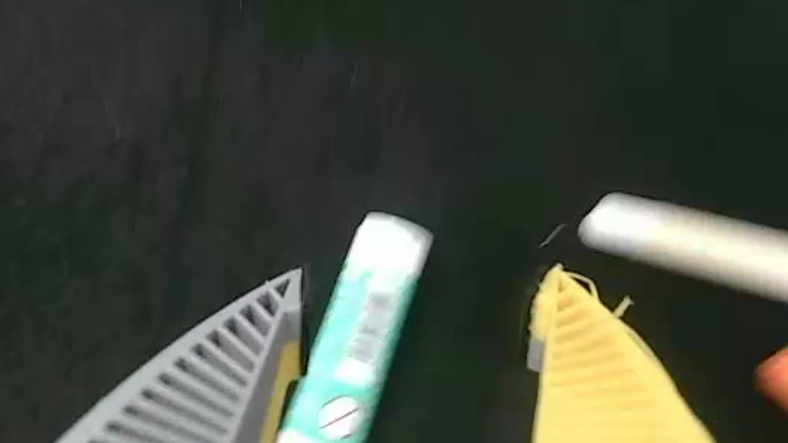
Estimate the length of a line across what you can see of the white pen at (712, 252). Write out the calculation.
True size: about 1.9 cm
Edge pixels: (704, 279), (725, 216)
Size in the image = sqrt((725 - 704)^2 + (279 - 216)^2) = 66 px
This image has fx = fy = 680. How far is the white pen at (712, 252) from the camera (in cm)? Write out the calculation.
Depth = focal length * true size / size in the image = 680 * 1.9 / 66 = 19.6 cm
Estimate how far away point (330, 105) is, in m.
0.22
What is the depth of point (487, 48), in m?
0.22
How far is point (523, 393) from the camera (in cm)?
19.2
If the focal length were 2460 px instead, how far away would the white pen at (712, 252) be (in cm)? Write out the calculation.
Depth = focal length * true size / size in the image = 2460 * 1.9 / 66 = 70.8 cm
